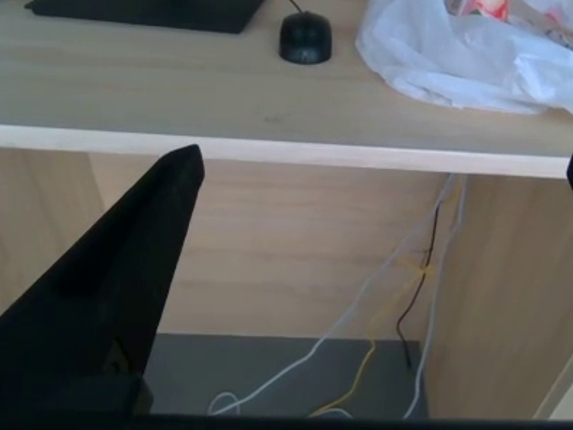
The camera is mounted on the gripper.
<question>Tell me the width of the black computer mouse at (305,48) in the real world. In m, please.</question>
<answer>About 0.049 m.</answer>
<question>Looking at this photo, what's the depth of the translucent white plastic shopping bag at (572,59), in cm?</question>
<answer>About 34.3 cm.</answer>
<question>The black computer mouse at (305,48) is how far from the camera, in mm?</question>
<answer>About 452 mm.</answer>
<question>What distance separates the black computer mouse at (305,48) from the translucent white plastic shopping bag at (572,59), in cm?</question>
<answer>About 23.5 cm.</answer>
